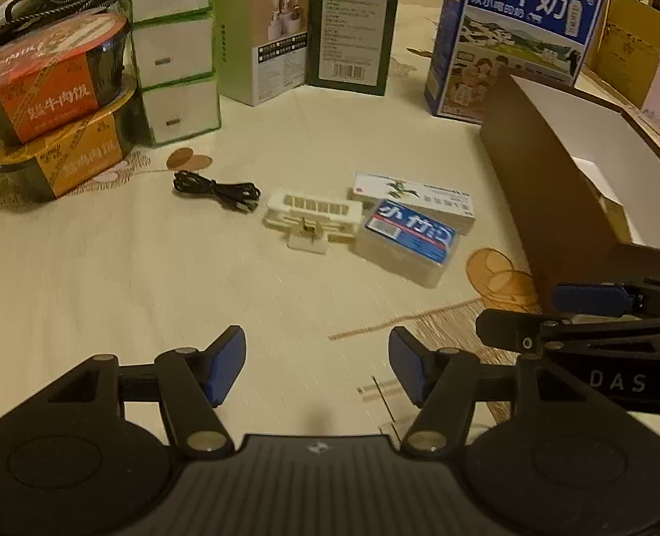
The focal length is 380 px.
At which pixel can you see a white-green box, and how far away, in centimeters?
(260, 48), 44.1 centimeters

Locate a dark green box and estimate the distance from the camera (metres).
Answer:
[353,48], 0.501 metres

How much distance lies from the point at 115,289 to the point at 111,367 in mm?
249

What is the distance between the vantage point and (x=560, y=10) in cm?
36.4

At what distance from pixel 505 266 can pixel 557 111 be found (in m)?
0.31

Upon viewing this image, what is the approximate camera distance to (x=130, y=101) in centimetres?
36.1

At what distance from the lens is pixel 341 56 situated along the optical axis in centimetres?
51.5

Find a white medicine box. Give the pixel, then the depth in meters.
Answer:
[414,197], 0.362 meters

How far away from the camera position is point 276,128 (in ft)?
1.54

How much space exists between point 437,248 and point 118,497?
0.30 meters

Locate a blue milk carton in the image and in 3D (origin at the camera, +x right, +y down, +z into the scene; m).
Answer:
(515,28), at (0.265, -0.329, 0.401)

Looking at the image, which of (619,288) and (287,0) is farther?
(287,0)

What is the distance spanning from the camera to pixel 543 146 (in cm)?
32.5

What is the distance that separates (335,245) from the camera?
13.67 inches

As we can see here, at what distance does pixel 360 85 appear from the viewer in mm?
550

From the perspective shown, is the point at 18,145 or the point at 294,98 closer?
the point at 18,145

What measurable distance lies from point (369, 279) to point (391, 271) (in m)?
0.02

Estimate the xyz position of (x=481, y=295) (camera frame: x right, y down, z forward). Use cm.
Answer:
(13.8, 2.7, 32.4)

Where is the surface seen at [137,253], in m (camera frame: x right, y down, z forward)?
(-0.179, -0.011, 0.320)

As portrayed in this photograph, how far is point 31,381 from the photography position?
22.5 cm

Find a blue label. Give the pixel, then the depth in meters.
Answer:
(407, 241), 0.316 meters

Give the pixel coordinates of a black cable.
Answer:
(217,189)

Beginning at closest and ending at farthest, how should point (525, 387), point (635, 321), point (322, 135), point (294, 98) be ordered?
point (525, 387), point (635, 321), point (322, 135), point (294, 98)
